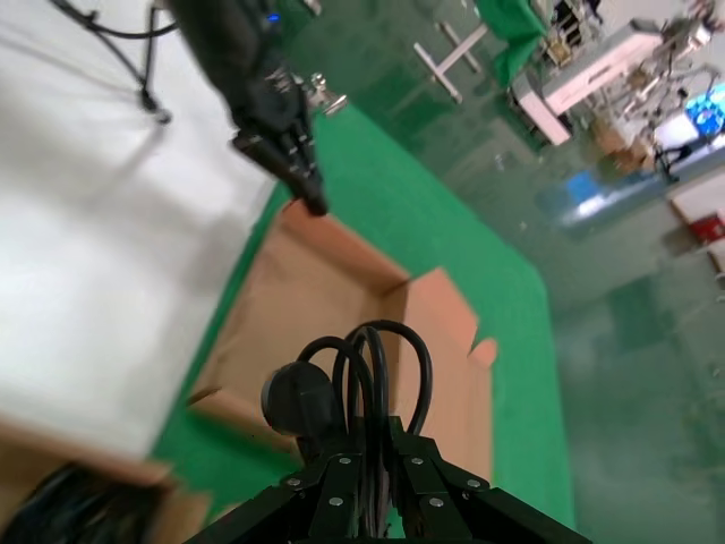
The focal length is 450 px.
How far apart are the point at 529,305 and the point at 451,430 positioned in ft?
1.35

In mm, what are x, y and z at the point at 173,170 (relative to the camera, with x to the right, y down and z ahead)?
(-214, -116, 495)

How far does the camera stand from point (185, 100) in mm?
555

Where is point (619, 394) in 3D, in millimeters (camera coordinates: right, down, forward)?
(1644, 782, 2844)

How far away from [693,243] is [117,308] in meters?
7.94

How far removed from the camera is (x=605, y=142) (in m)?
5.89

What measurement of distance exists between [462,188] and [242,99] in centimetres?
294.5

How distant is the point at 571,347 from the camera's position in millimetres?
2732

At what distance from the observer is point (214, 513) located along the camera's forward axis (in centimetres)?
34.7

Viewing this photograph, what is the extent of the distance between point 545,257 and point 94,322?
3423 mm

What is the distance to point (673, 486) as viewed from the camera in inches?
104.46

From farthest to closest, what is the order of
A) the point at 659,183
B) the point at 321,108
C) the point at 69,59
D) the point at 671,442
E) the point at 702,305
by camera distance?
1. the point at 659,183
2. the point at 702,305
3. the point at 671,442
4. the point at 321,108
5. the point at 69,59

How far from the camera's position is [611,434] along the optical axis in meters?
2.53

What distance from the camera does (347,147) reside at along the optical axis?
0.71m

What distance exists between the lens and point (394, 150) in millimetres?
801

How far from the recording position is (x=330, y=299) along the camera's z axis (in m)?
0.54

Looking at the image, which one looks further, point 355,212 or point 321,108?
point 321,108

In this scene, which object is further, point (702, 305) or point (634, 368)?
point (702, 305)

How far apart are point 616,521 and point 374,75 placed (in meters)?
2.83

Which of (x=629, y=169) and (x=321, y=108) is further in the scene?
(x=629, y=169)

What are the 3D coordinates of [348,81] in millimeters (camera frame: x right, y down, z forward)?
(-94, -1101, 2525)

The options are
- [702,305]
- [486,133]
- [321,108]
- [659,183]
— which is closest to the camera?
[321,108]

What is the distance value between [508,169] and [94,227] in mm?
3922
